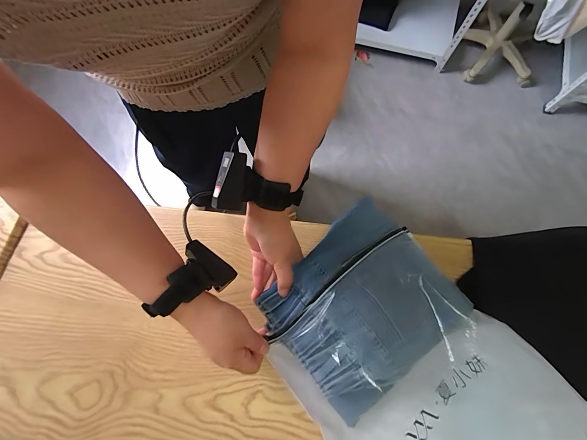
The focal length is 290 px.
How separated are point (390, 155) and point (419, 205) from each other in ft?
0.84

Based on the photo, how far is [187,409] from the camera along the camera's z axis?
417 mm

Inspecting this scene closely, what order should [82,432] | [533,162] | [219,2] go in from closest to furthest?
[219,2] → [82,432] → [533,162]

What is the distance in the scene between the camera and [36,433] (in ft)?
1.39

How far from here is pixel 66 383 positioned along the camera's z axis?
43.4cm

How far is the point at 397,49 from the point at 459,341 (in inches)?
56.53

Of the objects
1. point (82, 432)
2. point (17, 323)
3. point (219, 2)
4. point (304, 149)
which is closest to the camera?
point (219, 2)

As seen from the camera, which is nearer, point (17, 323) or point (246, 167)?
point (246, 167)

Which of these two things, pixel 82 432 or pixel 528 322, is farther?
pixel 528 322

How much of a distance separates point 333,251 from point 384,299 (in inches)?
3.47

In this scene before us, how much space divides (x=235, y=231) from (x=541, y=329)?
537 mm

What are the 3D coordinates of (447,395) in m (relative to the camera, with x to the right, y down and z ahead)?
(0.189, 0.213, 0.343)

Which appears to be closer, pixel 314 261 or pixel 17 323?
pixel 314 261

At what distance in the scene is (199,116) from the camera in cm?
44.7

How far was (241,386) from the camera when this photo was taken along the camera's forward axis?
420 mm

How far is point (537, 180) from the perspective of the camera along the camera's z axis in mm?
1179

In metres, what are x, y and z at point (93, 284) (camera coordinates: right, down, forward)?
(-0.310, 0.100, 0.470)

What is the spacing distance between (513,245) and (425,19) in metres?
1.28

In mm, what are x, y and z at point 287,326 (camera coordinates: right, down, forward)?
(-6, 136, 370)

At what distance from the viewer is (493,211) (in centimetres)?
115.4

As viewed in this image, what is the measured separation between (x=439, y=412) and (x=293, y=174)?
335mm

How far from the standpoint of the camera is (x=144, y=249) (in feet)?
1.04

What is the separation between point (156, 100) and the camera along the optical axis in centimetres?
41.7
